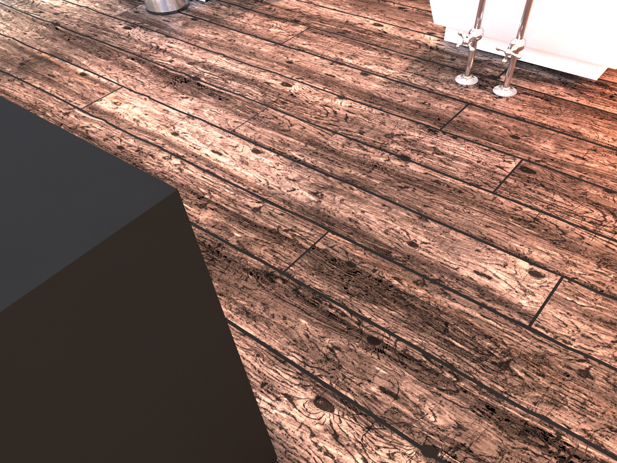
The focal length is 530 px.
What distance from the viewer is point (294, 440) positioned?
1153 mm

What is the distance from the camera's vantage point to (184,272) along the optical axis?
0.53 metres

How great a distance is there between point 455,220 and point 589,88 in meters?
0.92

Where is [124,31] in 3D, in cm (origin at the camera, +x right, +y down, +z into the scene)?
(-88, -106, 256)

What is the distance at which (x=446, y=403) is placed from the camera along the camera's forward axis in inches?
46.7

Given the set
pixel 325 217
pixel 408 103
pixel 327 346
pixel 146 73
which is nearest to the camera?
pixel 327 346

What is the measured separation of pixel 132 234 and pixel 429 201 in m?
1.29

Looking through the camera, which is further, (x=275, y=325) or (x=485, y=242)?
(x=485, y=242)

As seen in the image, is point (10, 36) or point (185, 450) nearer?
point (185, 450)

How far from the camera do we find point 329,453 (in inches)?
44.6

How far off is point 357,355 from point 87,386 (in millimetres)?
847

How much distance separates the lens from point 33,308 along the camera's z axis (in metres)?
0.40

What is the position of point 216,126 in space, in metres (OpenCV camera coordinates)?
(-0.34, -0.46, 1.96)

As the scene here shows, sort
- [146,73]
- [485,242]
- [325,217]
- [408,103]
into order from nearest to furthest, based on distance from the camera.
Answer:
[485,242], [325,217], [408,103], [146,73]

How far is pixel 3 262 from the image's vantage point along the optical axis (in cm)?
41

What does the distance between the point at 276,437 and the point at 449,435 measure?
371 millimetres

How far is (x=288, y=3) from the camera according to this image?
2.68 meters

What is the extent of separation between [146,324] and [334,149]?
1.39 metres

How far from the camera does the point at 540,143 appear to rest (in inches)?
70.2

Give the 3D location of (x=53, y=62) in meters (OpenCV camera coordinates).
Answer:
(-1.13, -0.84, 2.37)

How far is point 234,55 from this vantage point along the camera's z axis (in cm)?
233

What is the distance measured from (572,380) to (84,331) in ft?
3.63

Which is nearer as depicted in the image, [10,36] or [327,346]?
[327,346]
